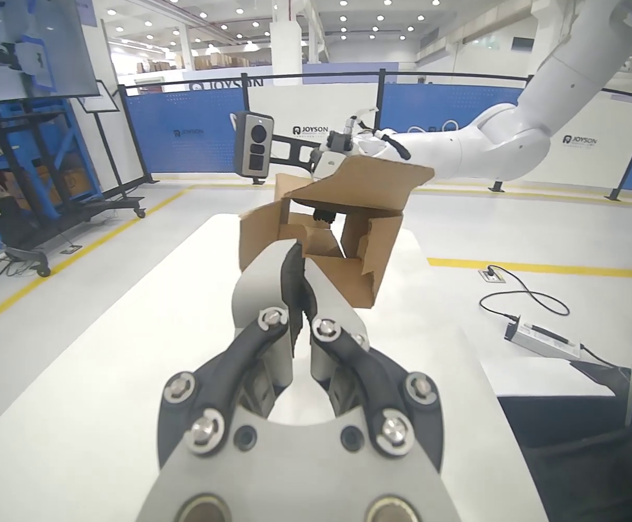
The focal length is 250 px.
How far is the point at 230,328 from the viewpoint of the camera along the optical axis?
389 millimetres

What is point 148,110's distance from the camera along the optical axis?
9.241ft

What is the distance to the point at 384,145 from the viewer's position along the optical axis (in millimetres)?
345

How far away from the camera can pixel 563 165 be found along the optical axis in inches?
113.48

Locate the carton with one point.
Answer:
(344, 212)

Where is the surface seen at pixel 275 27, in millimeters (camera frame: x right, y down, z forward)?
(-597, -3539, 3605)

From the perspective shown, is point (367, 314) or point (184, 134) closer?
point (367, 314)

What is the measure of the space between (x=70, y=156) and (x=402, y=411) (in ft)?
11.131

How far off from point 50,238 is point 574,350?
10.637 feet

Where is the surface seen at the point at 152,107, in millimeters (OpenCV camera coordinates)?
(-1949, -1842, 2795)

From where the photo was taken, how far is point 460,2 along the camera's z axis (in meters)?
4.340

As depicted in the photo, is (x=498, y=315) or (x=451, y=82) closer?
(x=498, y=315)

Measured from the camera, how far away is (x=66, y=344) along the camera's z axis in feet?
3.391

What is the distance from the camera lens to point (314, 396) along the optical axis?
30.3 centimetres

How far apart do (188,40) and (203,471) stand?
19.722 ft

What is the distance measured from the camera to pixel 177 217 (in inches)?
90.49

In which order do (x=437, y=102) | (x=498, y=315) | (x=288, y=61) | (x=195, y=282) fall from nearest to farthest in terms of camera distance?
(x=195, y=282) < (x=498, y=315) < (x=437, y=102) < (x=288, y=61)

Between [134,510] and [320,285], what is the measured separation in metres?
0.283
